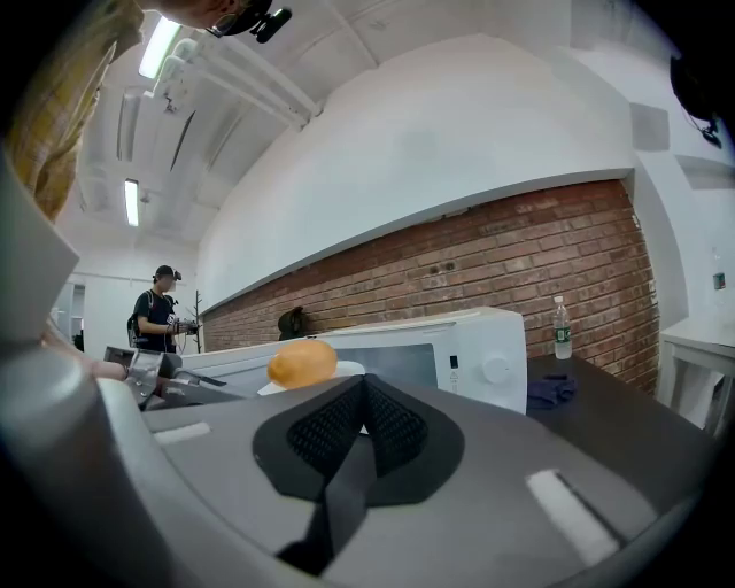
Q: farther from camera: the surface at column 294, row 211 or the food at column 302, row 362?
A: the surface at column 294, row 211
Q: Which is the far one, the surface at column 399, row 149 or the surface at column 302, row 350?
A: The surface at column 399, row 149 is more distant.
Q: Estimate the camera's range to the surface at column 414, row 281.
A: That's 80.5 centimeters.
Q: What's the depth of the surface at column 428, row 179 in this frame?
A: I'd estimate 65.4 centimeters.
Q: Estimate the distance between the camera and the surface at column 495, row 203.
A: Estimated at 62.9 centimeters.
Q: Estimate depth: the surface at column 399, row 246.
A: The depth is 85.2 centimeters.
